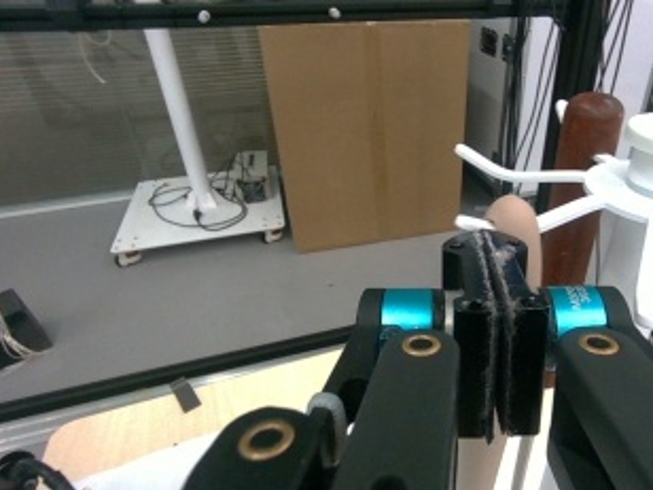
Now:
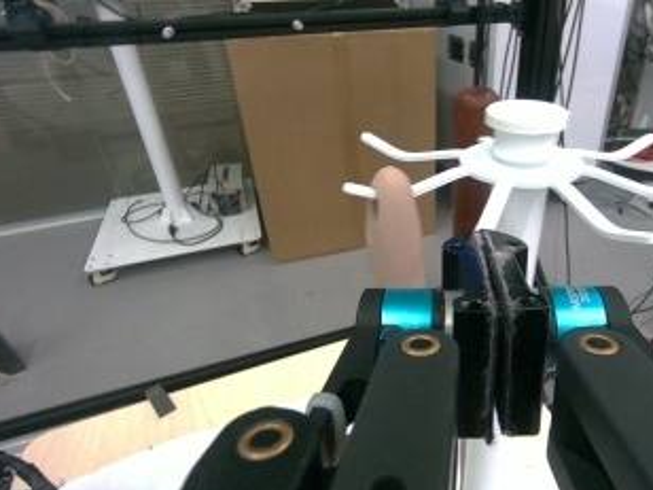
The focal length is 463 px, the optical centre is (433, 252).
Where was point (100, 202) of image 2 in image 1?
[128, 184]
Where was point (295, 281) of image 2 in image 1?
[317, 271]
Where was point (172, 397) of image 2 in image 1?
[198, 392]
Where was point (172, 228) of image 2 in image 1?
[197, 212]
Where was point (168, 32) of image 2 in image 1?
[204, 17]
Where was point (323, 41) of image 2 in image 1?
[355, 30]
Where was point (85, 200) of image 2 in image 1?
[114, 181]
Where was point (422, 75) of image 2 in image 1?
[454, 68]
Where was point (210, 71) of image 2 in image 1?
[241, 56]
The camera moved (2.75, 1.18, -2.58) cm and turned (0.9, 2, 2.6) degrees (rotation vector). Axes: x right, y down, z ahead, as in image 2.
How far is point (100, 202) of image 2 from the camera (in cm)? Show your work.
Same point in image 1: (128, 184)
Lens distortion: small
Without the rotation = (128, 184) rotated by (-0.9, -2, -2.6) degrees = (102, 204)
Shift in x = 102 − 100 = 2 px, too small to triangulate
Depth ≈ 226.0 cm
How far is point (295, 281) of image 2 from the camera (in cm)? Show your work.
Same point in image 1: (317, 271)
Lens distortion: small
Without the rotation = (317, 271) rotated by (-0.9, -2, -2.6) degrees = (301, 284)
Shift in x = 301 − 295 = 6 px, too small to triangulate
Depth ≈ 183.0 cm
